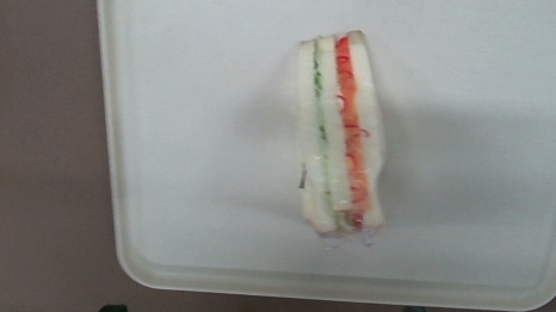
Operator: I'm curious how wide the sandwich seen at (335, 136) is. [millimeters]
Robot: 53 millimeters
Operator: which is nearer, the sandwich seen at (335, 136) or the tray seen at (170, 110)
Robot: the sandwich
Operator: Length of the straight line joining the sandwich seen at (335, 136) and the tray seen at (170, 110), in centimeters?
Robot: 14.4 centimeters
